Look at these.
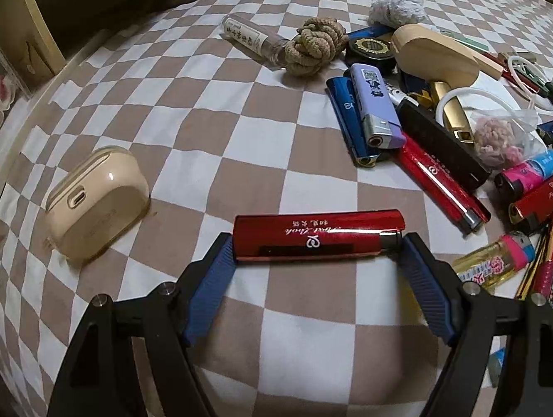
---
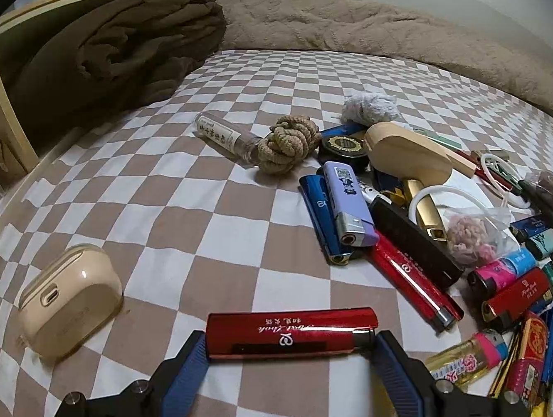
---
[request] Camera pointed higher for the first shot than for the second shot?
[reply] no
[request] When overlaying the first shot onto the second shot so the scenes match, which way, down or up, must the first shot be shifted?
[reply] down
